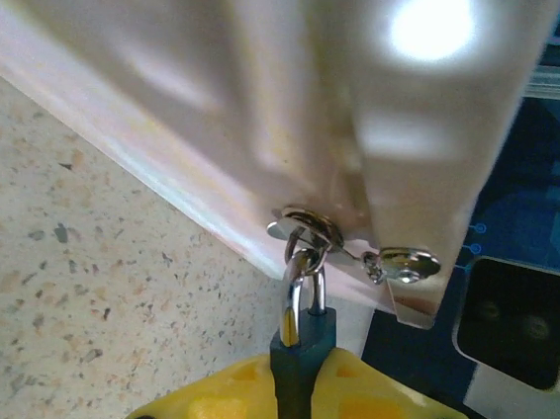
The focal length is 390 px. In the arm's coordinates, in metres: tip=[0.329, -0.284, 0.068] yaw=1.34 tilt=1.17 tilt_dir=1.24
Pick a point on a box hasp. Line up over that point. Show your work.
Box hasp: pixel (307, 227)
Where the gripper would land: (118, 310)
Error right in the image ~ 0.017 m
Error up in the image ~ 0.032 m
Image right, in the arm's axes = (cos(yaw), sin(yaw)) = (cos(1.34), sin(1.34)) = (0.229, 0.973)
Image up, in the arm's axes = (-sin(yaw), cos(yaw)) = (-0.973, 0.229)
Move = error right * image right + error up * image up = 0.017 * (0.229, 0.973) + 0.032 * (-0.973, 0.229) = (-0.027, 0.024) m
New position = tip + move = (0.329, -0.284) + (-0.027, 0.024) = (0.302, -0.260) m
Distance to move = sqrt((-0.027)**2 + 0.024**2) = 0.036 m
Lined up before the move (within 0.02 m)? 0.036 >= 0.02, so no
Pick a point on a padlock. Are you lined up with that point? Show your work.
Padlock: pixel (297, 369)
Where the gripper would land: (118, 310)
Error right in the image ~ -0.007 m, ignoring height (the point only appears right of the landing spot because of the viewpoint)
Error up in the image ~ 0.014 m, ignoring height (the point only appears below the landing spot because of the viewpoint)
Image right, in the arm's axes = (cos(yaw), sin(yaw)) = (cos(1.34), sin(1.34)) = (0.229, 0.973)
Image up, in the arm's axes = (-sin(yaw), cos(yaw)) = (-0.973, 0.229)
Move = error right * image right + error up * image up = -0.007 * (0.229, 0.973) + 0.014 * (-0.973, 0.229) = (-0.015, -0.004) m
New position = tip + move = (0.329, -0.284) + (-0.015, -0.004) = (0.314, -0.288) m
Distance to move = sqrt((-0.015)**2 + (-0.004)**2) = 0.016 m
Lined up (within 0.02 m)? 0.016 < 0.02, so yes
